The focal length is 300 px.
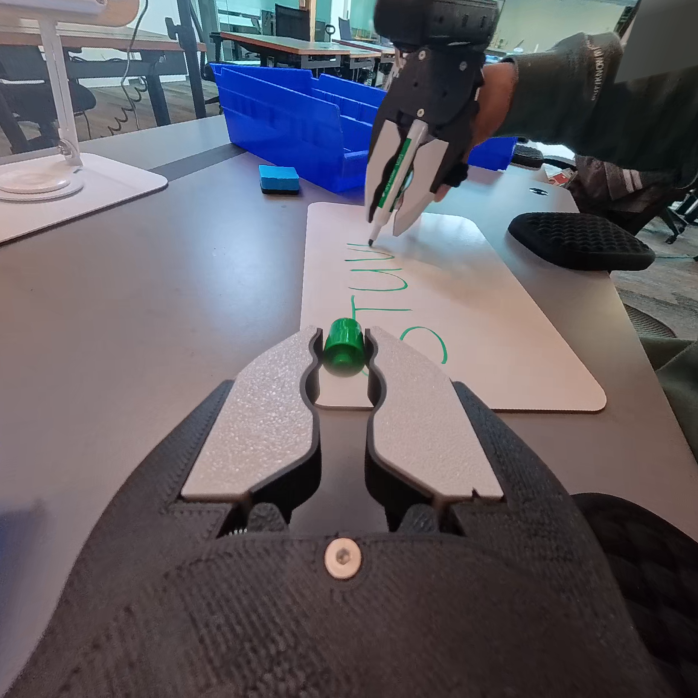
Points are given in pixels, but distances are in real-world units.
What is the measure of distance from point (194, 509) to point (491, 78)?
39.7 centimetres

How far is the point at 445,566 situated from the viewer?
0.05 m

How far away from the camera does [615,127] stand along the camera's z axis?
30.9 cm

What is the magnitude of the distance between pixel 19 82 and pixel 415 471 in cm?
234.0

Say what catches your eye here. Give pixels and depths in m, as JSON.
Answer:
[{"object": "blue bin", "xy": [292, 122], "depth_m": 0.424}, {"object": "whiteboard", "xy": [492, 326], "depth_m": 0.272}, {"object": "blue eraser", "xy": [278, 179], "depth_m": 0.402}, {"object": "grey table", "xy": [140, 287], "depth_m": 0.248}, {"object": "green cap", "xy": [343, 347], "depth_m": 0.121}]

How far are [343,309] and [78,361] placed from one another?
187mm

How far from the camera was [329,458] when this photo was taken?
170mm

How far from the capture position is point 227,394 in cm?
8.9

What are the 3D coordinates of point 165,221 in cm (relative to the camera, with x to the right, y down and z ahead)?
(-19.8, -13.6, 32.5)

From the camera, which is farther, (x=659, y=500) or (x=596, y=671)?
(x=659, y=500)

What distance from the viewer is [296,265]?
11.85 inches

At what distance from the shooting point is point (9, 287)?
227 millimetres

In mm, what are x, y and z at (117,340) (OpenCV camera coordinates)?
(-159, -5, 206)

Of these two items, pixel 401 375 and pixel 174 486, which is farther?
pixel 401 375

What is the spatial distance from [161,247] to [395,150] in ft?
0.81

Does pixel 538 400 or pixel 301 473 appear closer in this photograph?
pixel 301 473

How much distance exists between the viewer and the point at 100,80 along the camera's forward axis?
3328mm

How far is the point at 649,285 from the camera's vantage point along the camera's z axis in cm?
196.5
